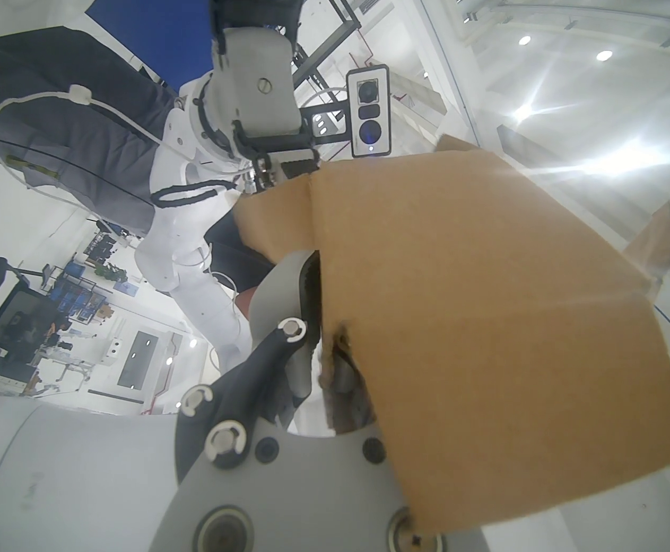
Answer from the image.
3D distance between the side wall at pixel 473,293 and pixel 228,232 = 1.7 feet
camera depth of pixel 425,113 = 21.3 feet
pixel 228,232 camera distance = 1.7 feet
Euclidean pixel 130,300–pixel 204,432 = 20.3 feet
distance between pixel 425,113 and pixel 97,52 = 24.9 feet
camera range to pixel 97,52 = 1.8 feet
